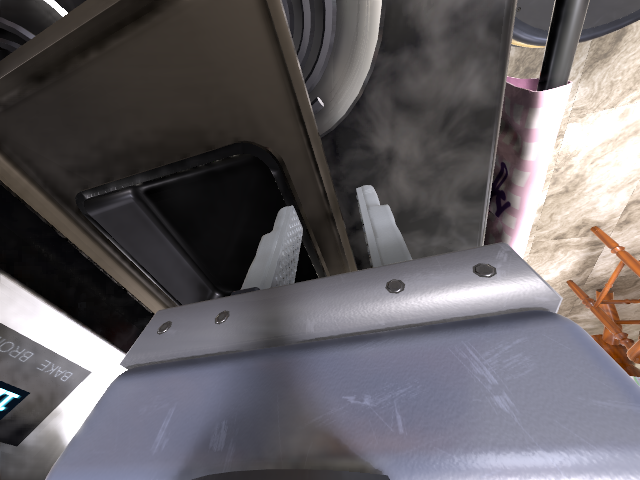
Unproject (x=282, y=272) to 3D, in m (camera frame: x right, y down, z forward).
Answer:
(-0.017, 0.015, 0.109)

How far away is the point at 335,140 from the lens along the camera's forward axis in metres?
0.220

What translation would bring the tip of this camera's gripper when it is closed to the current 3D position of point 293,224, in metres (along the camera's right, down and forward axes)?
(-0.021, 0.010, -0.013)

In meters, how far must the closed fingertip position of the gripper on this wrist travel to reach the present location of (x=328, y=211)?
0.097

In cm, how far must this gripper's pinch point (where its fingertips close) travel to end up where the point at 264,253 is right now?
5.7

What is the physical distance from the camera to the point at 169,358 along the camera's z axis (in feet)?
0.212

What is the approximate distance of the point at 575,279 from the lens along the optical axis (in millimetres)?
1337

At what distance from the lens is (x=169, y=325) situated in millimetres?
74

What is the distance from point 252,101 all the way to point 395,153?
13.2 centimetres

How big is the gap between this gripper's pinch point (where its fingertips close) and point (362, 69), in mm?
116

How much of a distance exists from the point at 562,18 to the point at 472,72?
4.56 inches

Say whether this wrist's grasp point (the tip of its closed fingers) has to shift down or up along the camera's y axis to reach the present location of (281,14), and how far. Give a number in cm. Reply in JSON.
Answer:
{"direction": "up", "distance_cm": 11.8}

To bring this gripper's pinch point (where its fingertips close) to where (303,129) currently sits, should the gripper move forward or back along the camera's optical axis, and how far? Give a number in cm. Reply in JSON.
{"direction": "forward", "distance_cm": 4.8}

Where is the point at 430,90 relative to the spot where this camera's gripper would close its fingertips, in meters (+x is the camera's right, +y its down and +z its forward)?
(0.081, -0.096, 0.029)

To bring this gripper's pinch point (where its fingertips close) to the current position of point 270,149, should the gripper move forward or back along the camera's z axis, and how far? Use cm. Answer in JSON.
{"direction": "forward", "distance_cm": 5.1}

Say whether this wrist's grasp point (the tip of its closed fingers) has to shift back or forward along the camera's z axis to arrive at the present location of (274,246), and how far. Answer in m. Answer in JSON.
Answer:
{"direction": "back", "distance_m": 0.037}

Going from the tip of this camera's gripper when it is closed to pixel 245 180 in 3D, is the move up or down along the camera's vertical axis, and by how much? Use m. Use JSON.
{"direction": "up", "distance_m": 0.041}

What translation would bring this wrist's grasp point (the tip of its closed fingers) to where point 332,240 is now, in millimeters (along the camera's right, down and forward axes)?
(9, 20, 122)

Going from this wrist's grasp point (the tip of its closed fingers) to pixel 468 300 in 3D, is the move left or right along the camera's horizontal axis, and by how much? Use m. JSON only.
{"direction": "right", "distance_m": 0.027}

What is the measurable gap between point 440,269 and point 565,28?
0.294 m
